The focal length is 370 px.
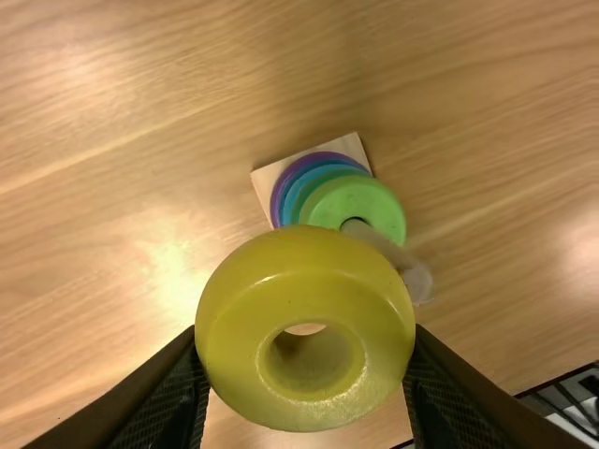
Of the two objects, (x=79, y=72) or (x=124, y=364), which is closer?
(x=79, y=72)

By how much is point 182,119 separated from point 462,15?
0.734ft

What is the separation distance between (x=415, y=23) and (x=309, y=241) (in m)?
0.263

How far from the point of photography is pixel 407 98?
28.2 centimetres

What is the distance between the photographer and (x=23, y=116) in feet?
0.836

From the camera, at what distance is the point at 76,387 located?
299 millimetres

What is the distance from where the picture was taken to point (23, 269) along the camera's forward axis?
0.276m

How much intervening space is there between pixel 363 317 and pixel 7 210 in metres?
0.302

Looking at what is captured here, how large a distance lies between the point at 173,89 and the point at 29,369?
0.825 ft

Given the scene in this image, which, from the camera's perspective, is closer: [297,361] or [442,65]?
[297,361]

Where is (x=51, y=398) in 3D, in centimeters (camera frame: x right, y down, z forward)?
(-20.7, 14.5, 29.8)

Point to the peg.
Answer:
(386,247)

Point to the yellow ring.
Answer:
(299, 282)

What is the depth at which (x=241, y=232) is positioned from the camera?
288 mm

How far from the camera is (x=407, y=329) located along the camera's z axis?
74 millimetres

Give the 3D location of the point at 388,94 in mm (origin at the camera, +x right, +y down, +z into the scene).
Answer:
(66, -99, 280)

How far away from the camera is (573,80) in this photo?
0.293 metres

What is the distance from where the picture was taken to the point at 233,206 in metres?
0.284

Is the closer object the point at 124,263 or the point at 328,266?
the point at 328,266
